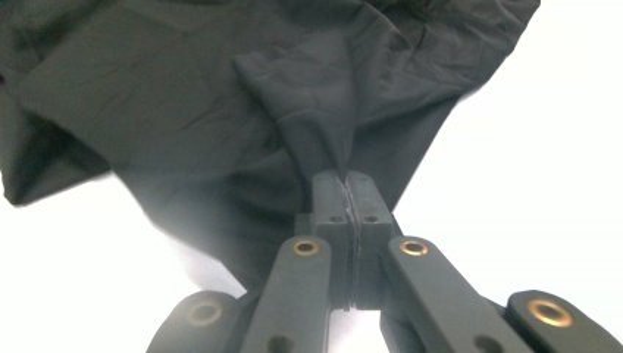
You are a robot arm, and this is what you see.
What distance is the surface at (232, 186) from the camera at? 123 mm
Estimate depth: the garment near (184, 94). 162 mm
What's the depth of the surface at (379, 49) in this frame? 179 mm
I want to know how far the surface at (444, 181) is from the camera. 148 mm
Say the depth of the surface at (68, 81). 163 mm
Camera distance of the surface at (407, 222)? 131 mm
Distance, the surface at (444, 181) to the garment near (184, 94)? 134 mm
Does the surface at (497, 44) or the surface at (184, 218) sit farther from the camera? The surface at (497, 44)
